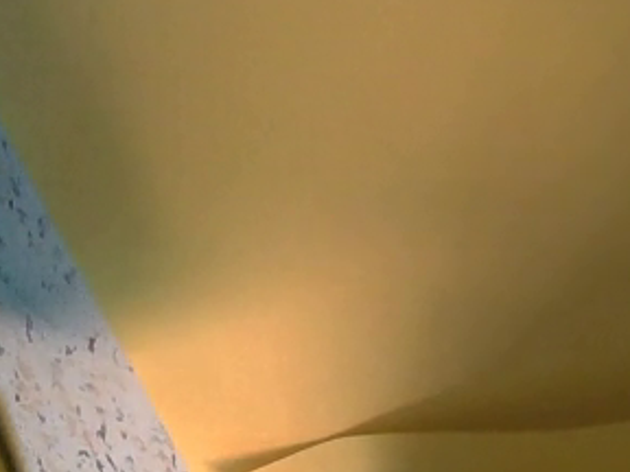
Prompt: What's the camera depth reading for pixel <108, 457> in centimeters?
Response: Around 12.7 centimetres.

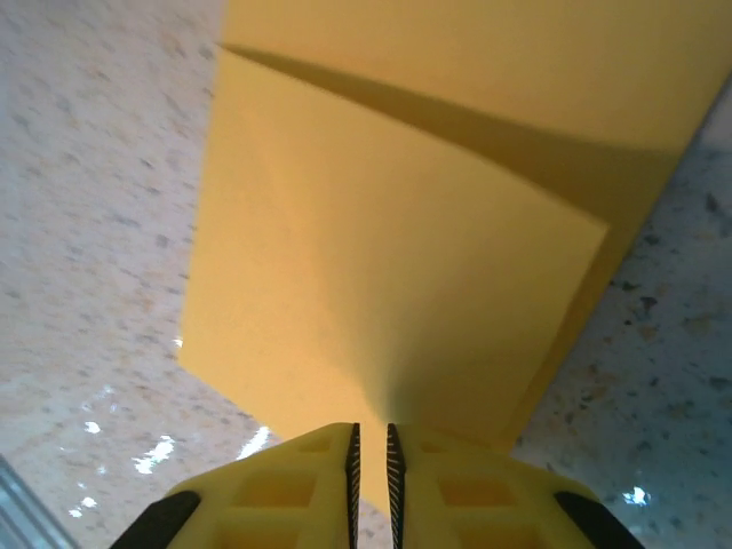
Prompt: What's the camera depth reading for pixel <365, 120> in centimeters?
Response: Around 8.8 centimetres.

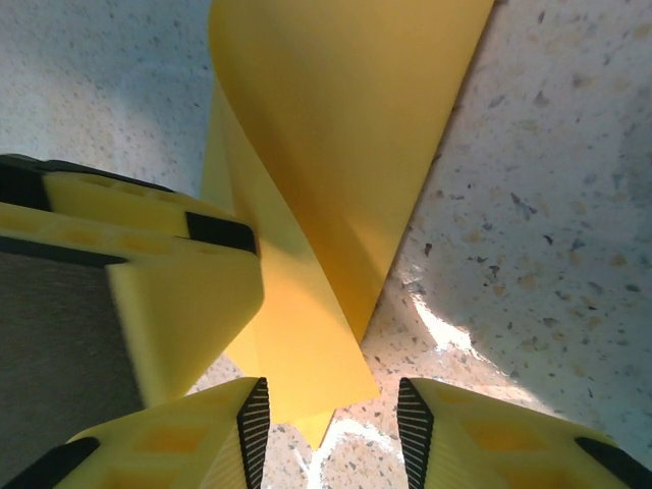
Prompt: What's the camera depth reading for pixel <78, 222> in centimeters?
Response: Around 8.5 centimetres.

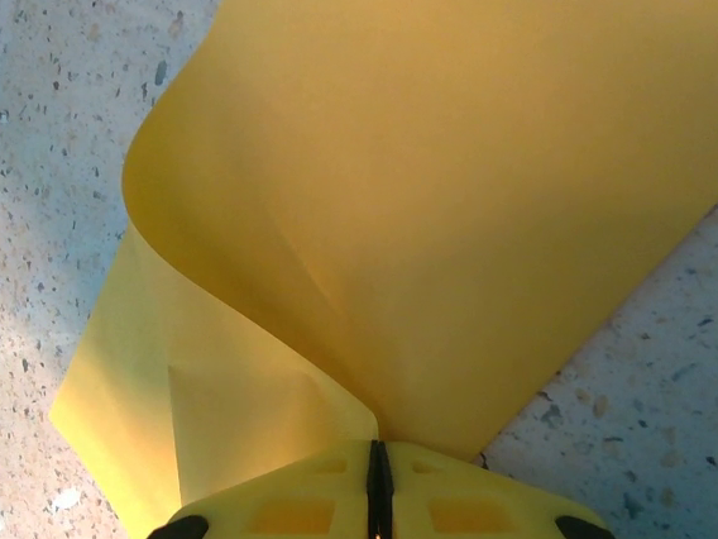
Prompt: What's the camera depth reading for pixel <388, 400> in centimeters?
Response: Around 9.0 centimetres.

